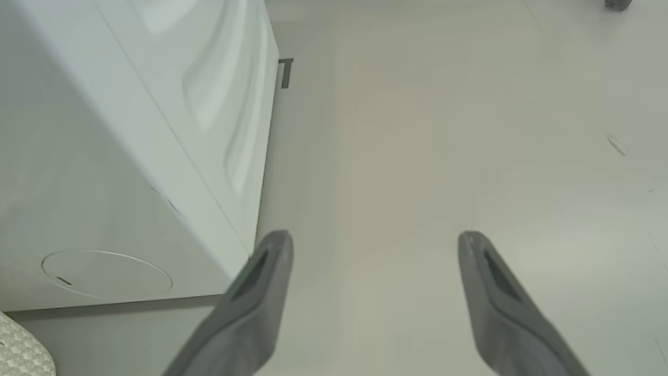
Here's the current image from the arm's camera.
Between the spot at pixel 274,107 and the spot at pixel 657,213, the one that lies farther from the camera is the spot at pixel 274,107.
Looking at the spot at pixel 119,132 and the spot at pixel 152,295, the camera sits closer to the spot at pixel 119,132.
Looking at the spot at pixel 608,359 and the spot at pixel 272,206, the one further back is the spot at pixel 272,206.
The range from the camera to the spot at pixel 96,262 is 37.6 centimetres.
